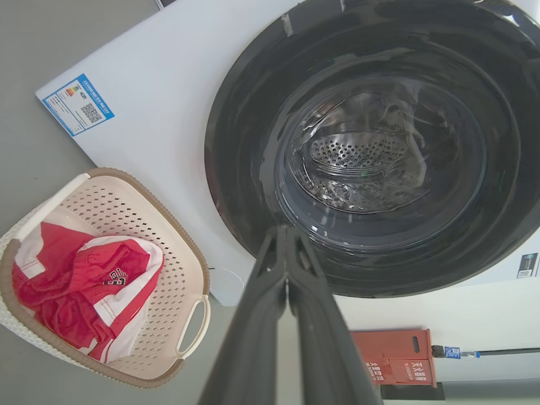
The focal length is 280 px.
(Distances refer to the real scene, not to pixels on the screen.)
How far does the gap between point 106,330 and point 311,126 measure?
1.388 feet

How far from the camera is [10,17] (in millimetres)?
459

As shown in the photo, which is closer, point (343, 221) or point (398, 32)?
point (398, 32)

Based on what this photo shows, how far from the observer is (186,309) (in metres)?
0.54

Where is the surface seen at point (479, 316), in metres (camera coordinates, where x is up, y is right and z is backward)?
(-0.555, 1.008, -1.281)

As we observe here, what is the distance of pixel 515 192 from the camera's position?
1.122 feet

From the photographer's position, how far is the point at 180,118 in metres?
0.41

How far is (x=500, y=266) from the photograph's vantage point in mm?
459

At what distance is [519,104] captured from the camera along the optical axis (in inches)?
11.13

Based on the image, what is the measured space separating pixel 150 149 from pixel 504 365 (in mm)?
2109

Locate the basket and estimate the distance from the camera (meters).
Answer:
(153, 223), 0.514 meters

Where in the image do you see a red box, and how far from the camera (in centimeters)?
(396, 356), 139.5 centimeters

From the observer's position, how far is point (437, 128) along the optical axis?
1.200 ft

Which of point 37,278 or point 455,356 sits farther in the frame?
point 455,356

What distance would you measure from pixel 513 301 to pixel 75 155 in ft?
5.45

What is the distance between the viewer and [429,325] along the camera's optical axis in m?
1.41

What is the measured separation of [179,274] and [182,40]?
0.41 metres

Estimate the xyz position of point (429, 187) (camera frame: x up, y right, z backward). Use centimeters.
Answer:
(2.3, 25.4, -43.0)
